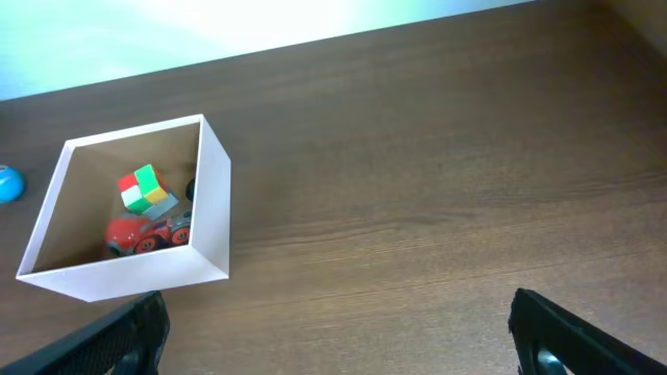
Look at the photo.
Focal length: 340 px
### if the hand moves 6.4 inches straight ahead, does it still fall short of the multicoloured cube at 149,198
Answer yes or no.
Yes

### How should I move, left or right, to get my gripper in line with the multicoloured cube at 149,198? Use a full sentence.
The multicoloured cube at 149,198 is positioned to the gripper's left.

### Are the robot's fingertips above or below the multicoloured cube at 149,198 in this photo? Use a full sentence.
In the photo, the robot's fingertips are below the multicoloured cube at 149,198.

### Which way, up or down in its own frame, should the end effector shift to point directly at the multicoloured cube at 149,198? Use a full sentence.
To aim directly at the multicoloured cube at 149,198, the end effector must shift, in its own frame, down.

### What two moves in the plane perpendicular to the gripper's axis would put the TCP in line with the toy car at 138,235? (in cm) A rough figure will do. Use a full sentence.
To center the toy car at 138,235 on the tool axis, the gripper moves 24 centimeters left and 16 centimeters down.

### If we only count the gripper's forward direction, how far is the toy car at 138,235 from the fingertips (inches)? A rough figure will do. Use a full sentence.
Moving straight along its axis, the tool tip reaches the level of the toy car at 138,235 after 11 inches.

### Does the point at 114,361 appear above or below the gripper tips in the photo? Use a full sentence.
The point at 114,361 appears below the gripper tips in the photo.

